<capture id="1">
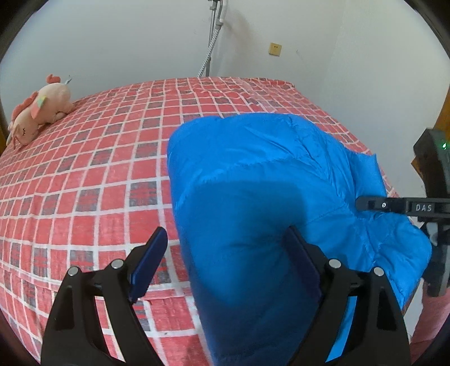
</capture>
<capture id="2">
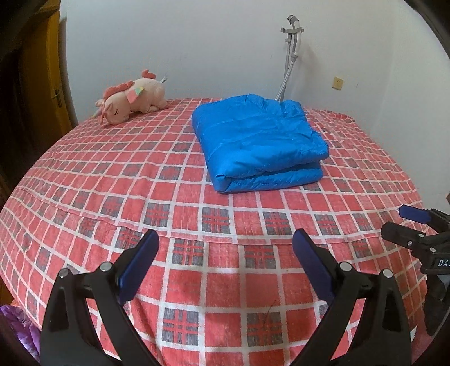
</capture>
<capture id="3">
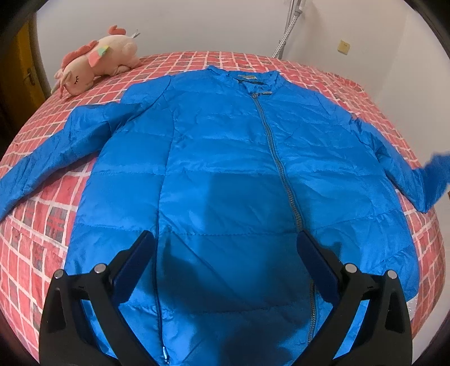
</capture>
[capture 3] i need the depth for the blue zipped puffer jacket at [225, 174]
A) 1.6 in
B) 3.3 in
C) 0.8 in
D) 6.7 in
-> D
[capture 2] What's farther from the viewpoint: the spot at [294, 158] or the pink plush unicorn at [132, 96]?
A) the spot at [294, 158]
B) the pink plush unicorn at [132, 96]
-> B
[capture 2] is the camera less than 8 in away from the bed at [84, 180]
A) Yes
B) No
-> B
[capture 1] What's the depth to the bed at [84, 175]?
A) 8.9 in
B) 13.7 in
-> A
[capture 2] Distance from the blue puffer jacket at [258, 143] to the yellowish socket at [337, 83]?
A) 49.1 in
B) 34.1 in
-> A
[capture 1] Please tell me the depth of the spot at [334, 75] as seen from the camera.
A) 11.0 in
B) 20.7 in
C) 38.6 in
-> C
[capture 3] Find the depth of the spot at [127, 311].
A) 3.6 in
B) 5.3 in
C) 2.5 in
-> A
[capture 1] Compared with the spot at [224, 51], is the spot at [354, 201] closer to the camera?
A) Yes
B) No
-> A
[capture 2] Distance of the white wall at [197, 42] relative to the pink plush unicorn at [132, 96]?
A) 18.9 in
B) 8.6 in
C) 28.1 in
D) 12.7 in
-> C
